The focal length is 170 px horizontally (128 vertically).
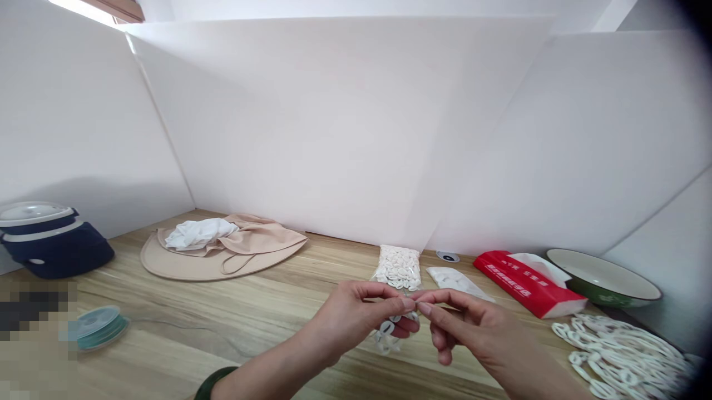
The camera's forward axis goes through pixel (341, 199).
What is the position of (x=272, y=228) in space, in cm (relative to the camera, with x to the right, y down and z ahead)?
(-19.7, 10.8, 49.6)

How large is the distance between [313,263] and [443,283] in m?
0.299

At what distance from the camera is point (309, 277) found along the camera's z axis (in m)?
0.380

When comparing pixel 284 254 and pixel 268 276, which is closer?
pixel 268 276

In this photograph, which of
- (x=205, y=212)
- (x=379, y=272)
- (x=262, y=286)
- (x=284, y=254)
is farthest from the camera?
(x=205, y=212)

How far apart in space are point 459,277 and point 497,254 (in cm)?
14.1

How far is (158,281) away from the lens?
1.124 ft

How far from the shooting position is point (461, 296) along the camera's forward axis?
0.192 metres

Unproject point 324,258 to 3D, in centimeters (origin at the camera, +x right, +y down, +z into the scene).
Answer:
(-4.1, 19.9, 44.2)

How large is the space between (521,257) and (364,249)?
1.173ft

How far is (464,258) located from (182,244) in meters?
0.729

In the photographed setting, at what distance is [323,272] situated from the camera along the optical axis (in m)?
0.395

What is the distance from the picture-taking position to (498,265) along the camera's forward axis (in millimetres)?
413

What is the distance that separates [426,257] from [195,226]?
61.2 cm

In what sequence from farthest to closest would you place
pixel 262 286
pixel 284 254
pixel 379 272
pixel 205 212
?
pixel 205 212 → pixel 284 254 → pixel 379 272 → pixel 262 286

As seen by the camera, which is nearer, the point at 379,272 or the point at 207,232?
the point at 379,272

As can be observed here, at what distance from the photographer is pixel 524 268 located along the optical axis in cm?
37.7

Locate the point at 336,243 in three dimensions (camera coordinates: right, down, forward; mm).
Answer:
(-15, 172, 512)

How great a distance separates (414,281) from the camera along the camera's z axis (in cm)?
37.4

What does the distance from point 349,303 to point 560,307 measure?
16.69 inches

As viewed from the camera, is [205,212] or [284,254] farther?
[205,212]

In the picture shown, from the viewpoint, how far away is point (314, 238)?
53.2cm

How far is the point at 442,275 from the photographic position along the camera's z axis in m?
0.392
